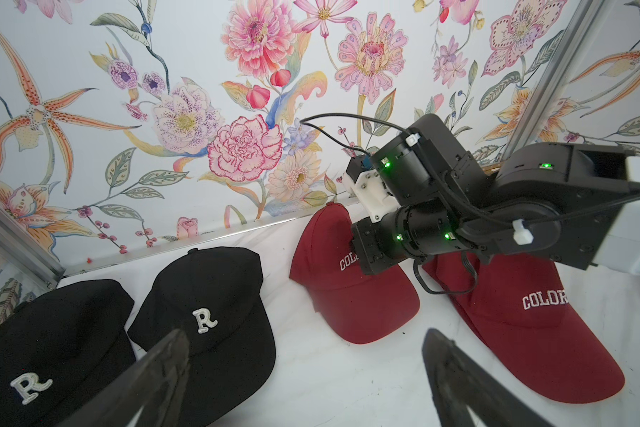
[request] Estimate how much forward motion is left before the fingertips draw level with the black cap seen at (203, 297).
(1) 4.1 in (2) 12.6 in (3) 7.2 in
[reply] (3) 7.2 in
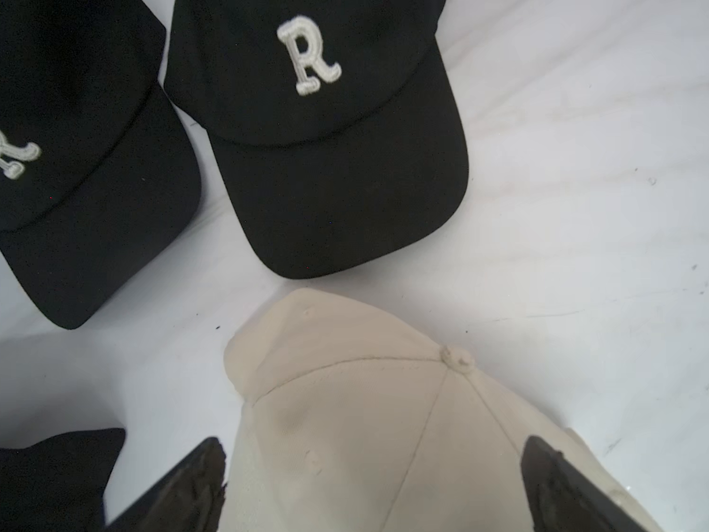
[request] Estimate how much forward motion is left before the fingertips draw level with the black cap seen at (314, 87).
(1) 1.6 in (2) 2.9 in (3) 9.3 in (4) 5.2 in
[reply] (4) 5.2 in
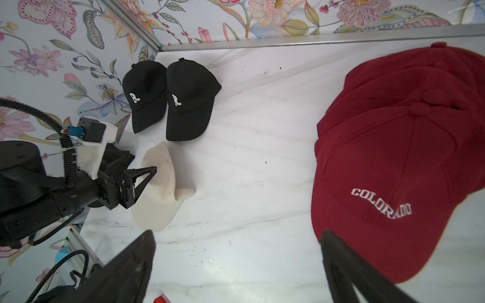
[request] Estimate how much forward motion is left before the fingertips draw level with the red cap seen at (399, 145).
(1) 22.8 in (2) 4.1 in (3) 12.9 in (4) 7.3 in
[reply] (2) 4.1 in
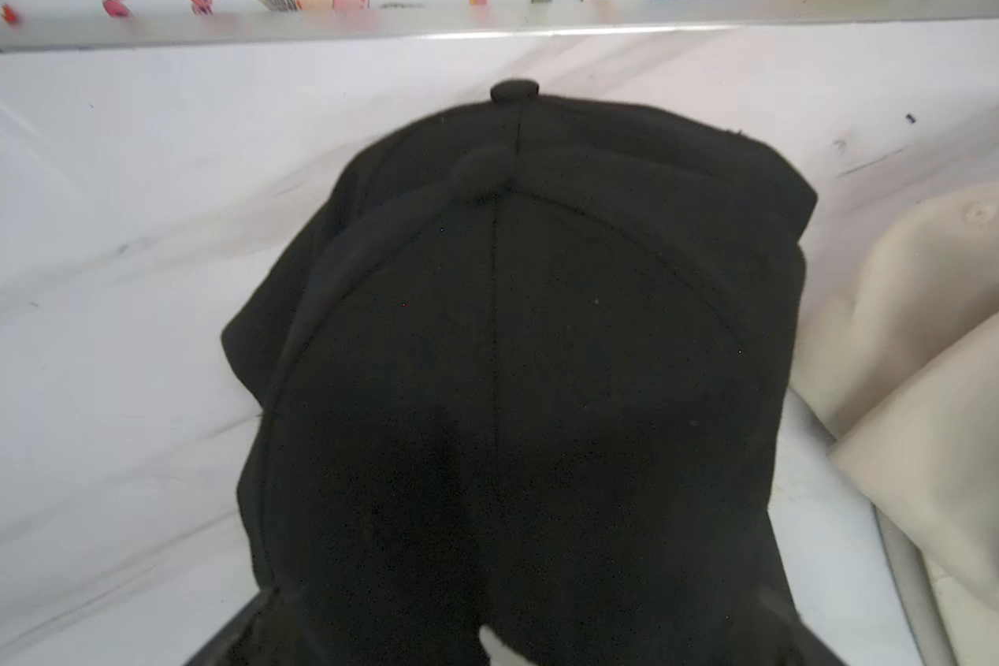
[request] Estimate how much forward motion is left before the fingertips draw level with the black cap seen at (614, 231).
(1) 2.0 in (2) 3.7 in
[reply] (1) 2.0 in
